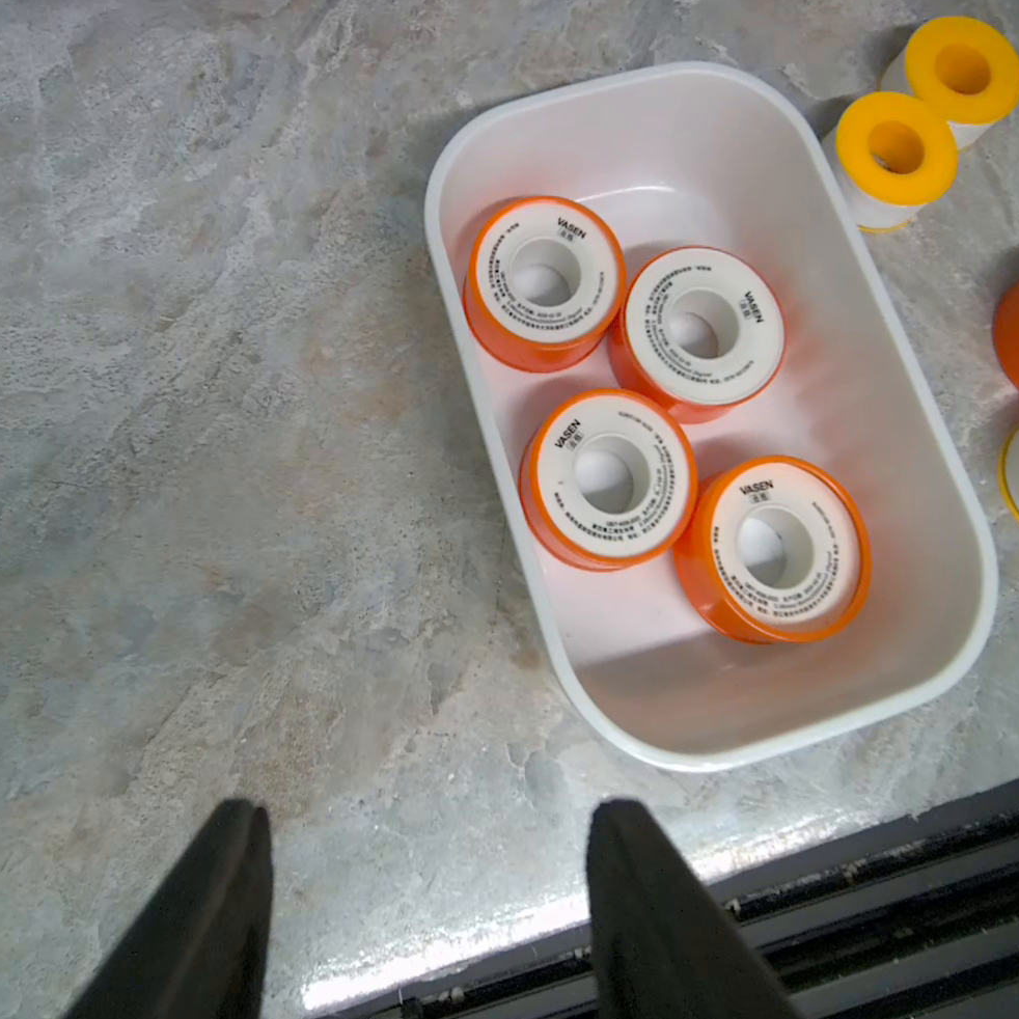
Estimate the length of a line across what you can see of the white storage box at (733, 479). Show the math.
Real size: about 24.7 cm
Edge pixels: (607, 78), (815, 741)
Size in pixels = sqrt((815 - 607)^2 + (741 - 78)^2) = 695 px
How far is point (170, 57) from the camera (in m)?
0.361
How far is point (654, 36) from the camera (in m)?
0.374
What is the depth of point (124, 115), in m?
0.353
